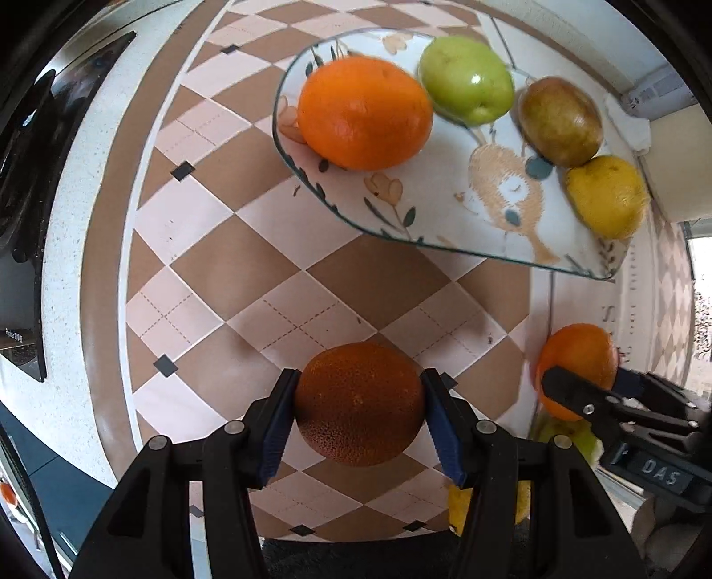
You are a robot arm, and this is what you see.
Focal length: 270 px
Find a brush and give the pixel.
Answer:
not in frame
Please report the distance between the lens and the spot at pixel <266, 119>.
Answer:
5.3 inches
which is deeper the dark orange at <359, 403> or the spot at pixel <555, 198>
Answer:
the spot at pixel <555, 198>
